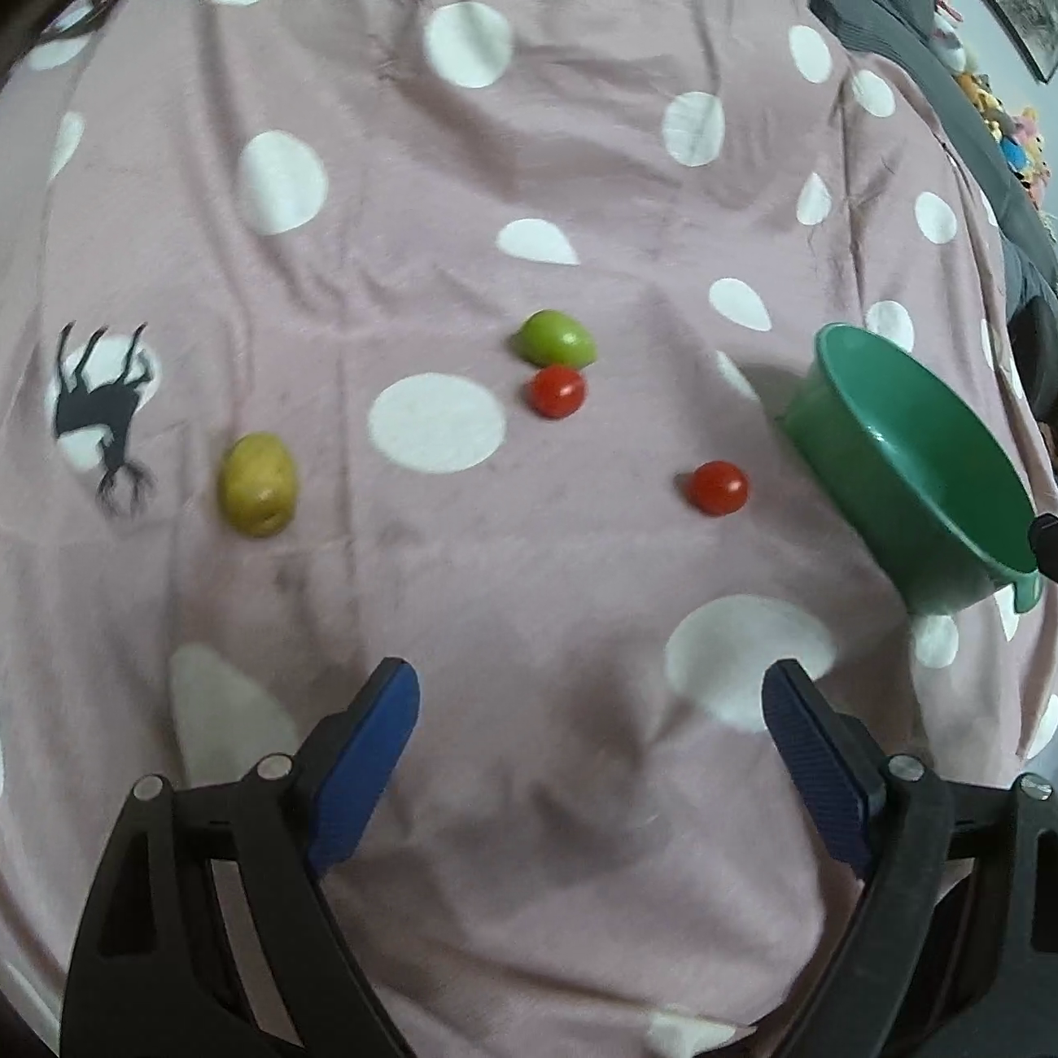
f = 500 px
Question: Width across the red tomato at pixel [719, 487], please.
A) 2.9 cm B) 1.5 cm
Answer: A

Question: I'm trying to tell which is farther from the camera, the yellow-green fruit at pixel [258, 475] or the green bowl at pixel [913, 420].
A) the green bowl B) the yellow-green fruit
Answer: A

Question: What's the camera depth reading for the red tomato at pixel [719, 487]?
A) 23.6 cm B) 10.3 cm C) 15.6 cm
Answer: A

